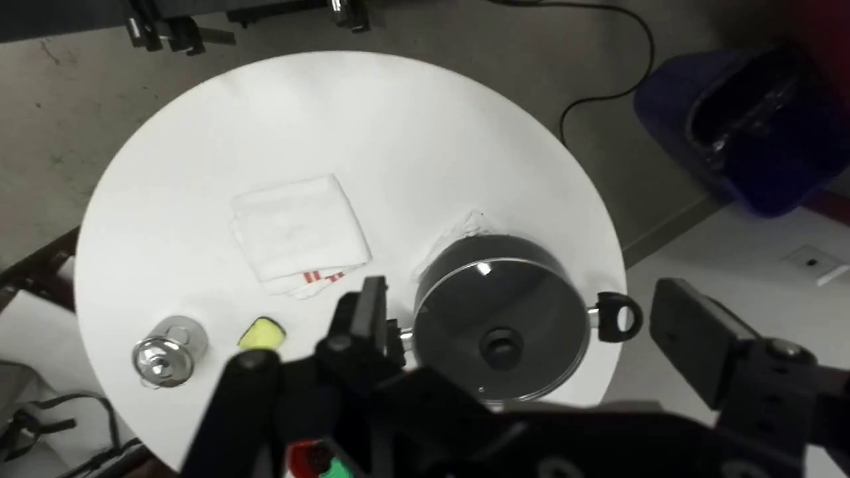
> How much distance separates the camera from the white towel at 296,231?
73.9 cm.
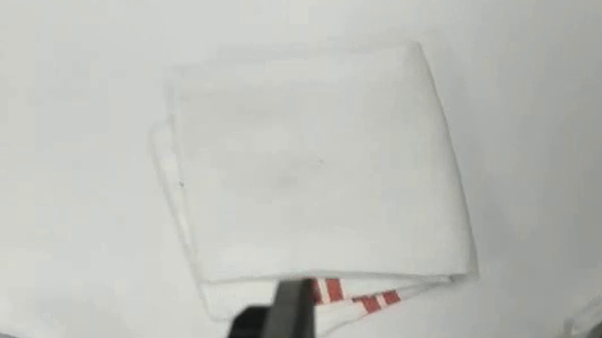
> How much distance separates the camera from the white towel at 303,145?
51.7 cm.
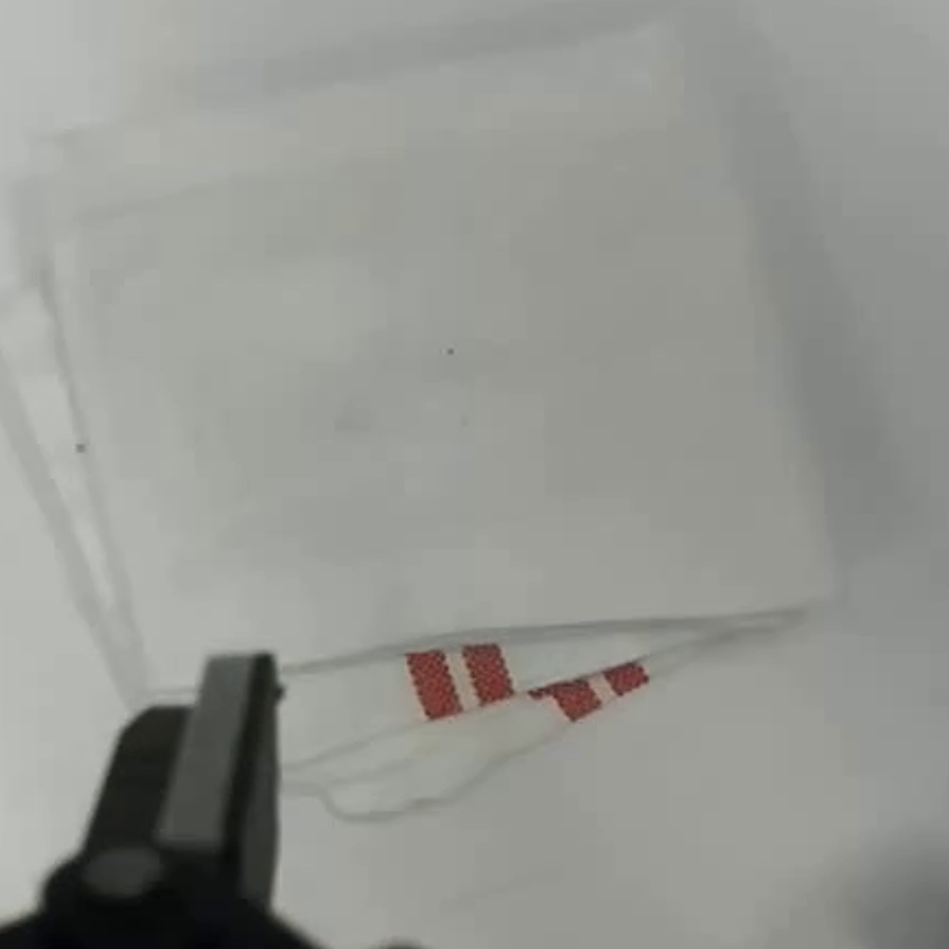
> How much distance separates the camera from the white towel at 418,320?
38.8 cm.
